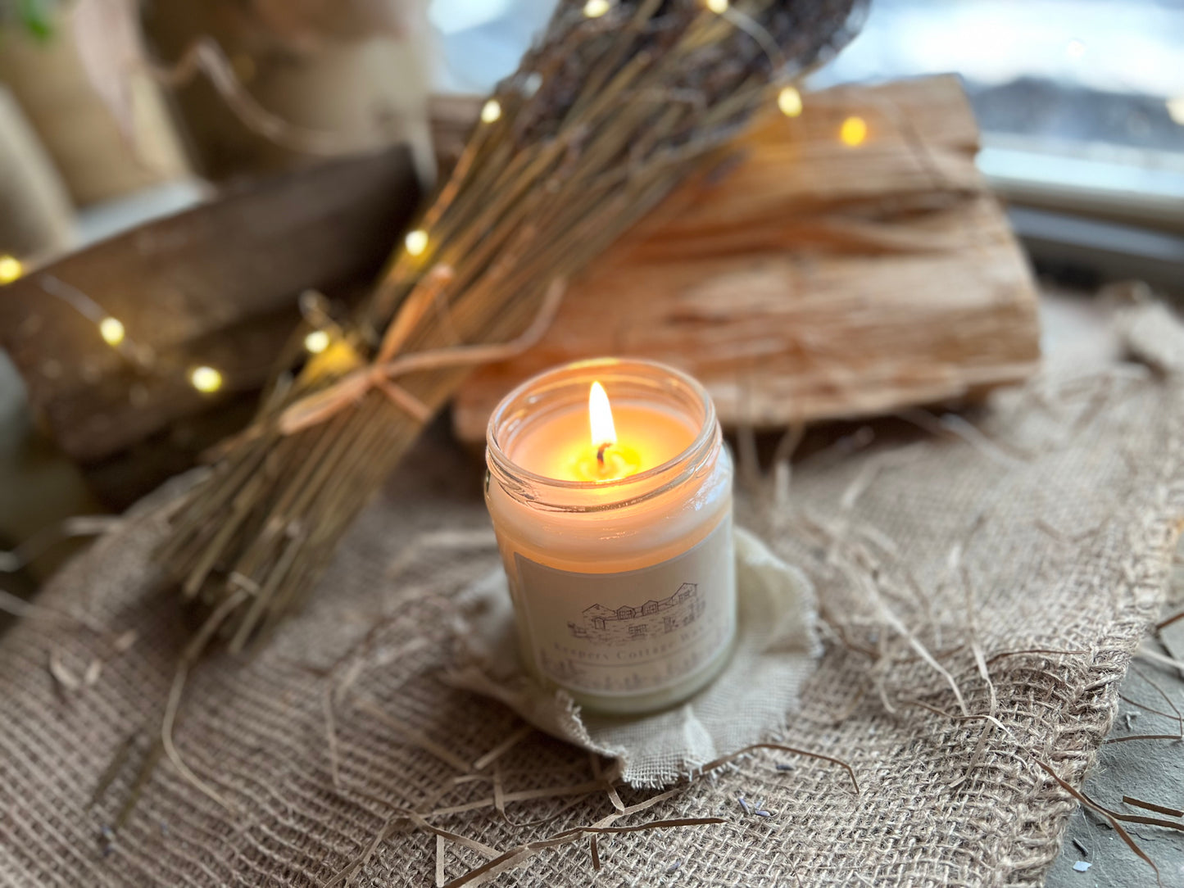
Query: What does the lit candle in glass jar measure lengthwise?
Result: About 96 millimetres.
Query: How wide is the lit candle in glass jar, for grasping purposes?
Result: About 63 millimetres.
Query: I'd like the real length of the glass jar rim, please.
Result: About 65 millimetres.
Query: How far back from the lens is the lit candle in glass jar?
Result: About 332 millimetres.
